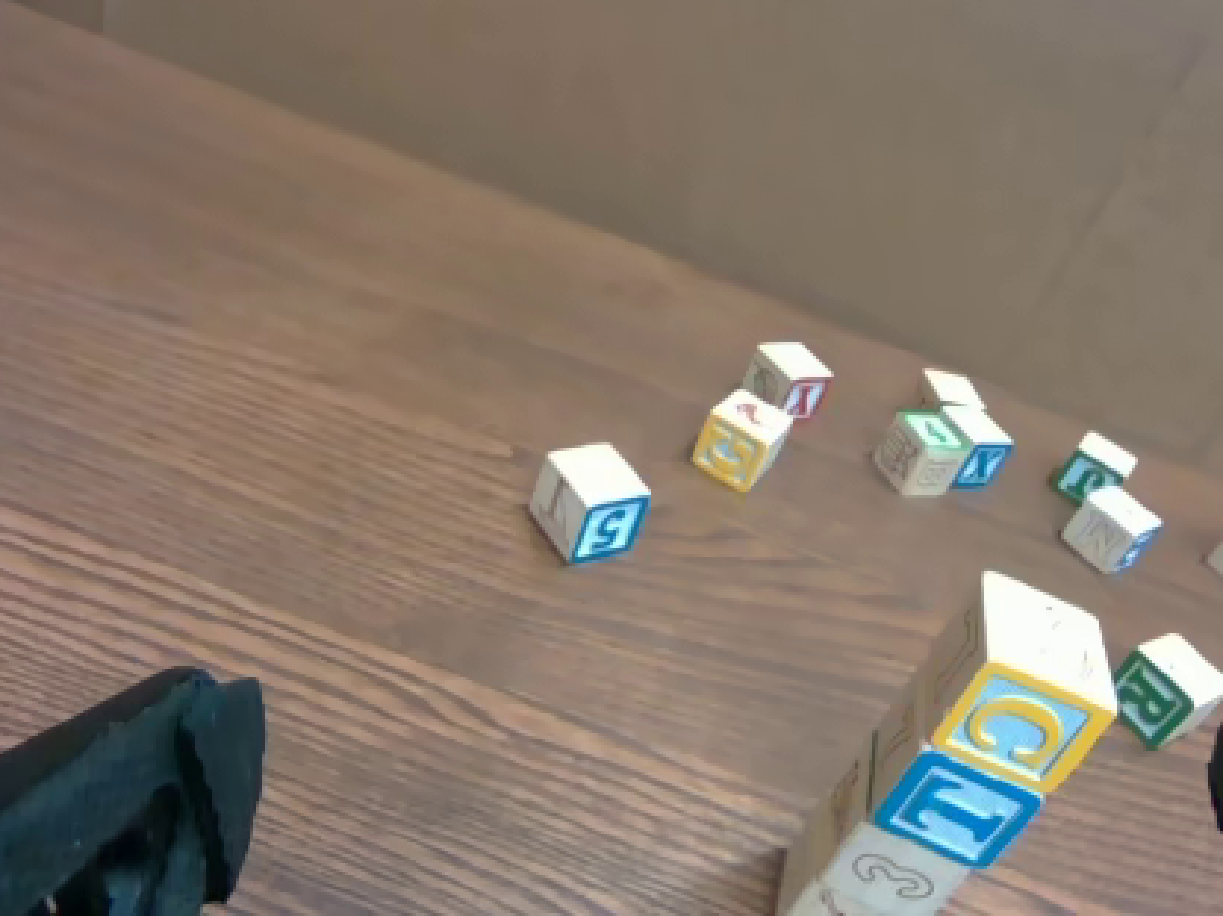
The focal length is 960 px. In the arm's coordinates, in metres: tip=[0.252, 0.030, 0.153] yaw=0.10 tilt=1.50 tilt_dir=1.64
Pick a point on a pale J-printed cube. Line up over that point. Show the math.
Pale J-printed cube: at (590, 502)
Spot straight below the gripper: below the picture
Error right in the picture ≈ 0.009 m
Error up in the picture ≈ 0.206 m
Picture right, in the arm's axes = (cos(yaw), sin(yaw)) = (cos(0.10), sin(0.10)) = (0.995, 0.100)
Picture up, in the arm's axes = (-sin(yaw), cos(yaw)) = (-0.100, 0.995)
Move = error right × picture right + error up × picture up = 0.009 × (0.995, 0.100) + 0.206 × (-0.100, 0.995) = (-0.012, 0.206) m
Goal = tip + move = (0.252, 0.030) + (-0.012, 0.206) = (0.240, 0.236) m
Length of the move = √((-0.012)² + 0.206²) = 0.206 m
Lined up already (within 0.02 m)? 0.206 ≥ 0.02, so no
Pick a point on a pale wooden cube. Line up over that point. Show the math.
Pale wooden cube: at (1115, 528)
Spot straight below the gripper: below the picture
Error right in the picture ≈ 0.269 m
Error up in the picture ≈ 0.308 m
Picture right, in the arm's axes = (cos(yaw), sin(yaw)) = (cos(0.10), sin(0.10)) = (0.995, 0.100)
Picture up, in the arm's axes = (-sin(yaw), cos(yaw)) = (-0.100, 0.995)
Move = error right × picture right + error up × picture up = 0.269 × (0.995, 0.100) + 0.308 × (-0.100, 0.995) = (0.237, 0.333) m
Goal = tip + move = (0.252, 0.030) + (0.237, 0.333) = (0.489, 0.363) m
Length of the move = √(0.237² + 0.333²) = 0.409 m
Lined up already (within 0.02 m)? 0.409 ≥ 0.02, so no
